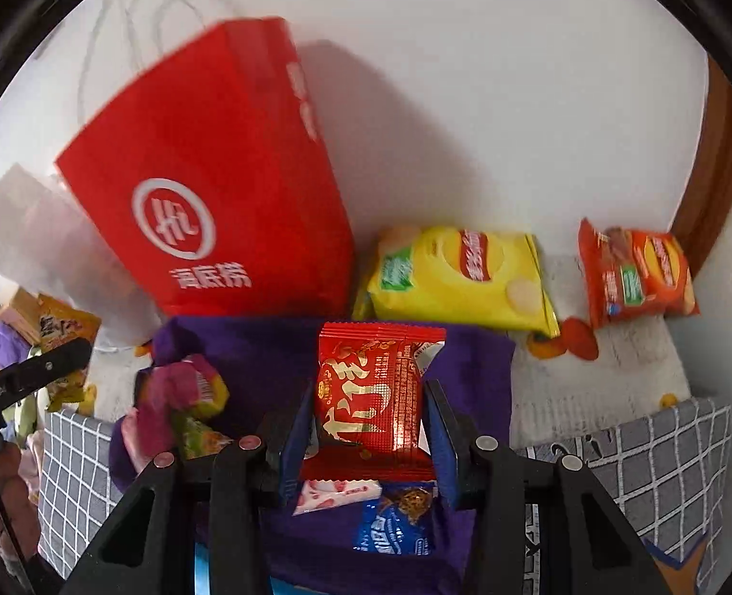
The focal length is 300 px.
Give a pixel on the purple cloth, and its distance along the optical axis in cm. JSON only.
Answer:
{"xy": [463, 368], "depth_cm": 20.6}

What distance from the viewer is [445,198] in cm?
28.0

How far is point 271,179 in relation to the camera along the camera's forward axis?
6.24 inches

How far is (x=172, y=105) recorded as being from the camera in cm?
11.7

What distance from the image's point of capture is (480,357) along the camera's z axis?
20.4 centimetres

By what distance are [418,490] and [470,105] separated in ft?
0.99

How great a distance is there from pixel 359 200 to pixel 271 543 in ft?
1.04

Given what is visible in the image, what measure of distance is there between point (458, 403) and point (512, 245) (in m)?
0.16

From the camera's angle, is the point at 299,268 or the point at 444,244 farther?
the point at 444,244

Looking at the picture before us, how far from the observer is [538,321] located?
0.23 m

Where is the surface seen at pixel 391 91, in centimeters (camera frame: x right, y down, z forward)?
(2.1, -17.4, 20.4)

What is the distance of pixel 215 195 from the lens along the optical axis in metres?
0.17

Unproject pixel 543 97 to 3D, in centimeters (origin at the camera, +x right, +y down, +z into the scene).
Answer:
(15.7, -18.1, 18.2)

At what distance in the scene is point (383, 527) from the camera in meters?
0.15

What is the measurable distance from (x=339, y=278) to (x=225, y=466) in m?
0.21

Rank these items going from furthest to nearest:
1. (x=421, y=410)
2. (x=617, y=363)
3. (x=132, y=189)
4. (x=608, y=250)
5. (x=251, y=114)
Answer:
1. (x=608, y=250)
2. (x=617, y=363)
3. (x=132, y=189)
4. (x=251, y=114)
5. (x=421, y=410)

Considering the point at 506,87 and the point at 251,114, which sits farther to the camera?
the point at 506,87

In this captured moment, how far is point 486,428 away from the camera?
169 millimetres

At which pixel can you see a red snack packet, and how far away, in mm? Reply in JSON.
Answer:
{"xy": [370, 397], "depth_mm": 98}
